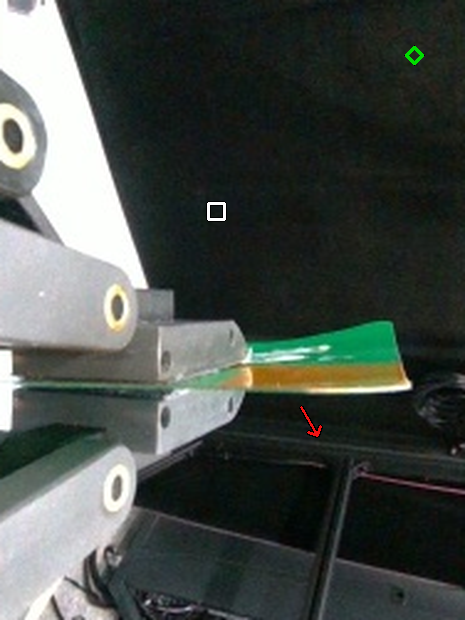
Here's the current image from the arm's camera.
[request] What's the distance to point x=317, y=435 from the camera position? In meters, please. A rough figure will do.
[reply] 1.4m
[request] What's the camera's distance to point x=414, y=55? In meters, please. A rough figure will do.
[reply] 1.0m
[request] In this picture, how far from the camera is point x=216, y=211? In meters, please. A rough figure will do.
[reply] 1.3m
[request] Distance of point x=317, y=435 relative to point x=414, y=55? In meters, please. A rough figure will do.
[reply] 0.9m
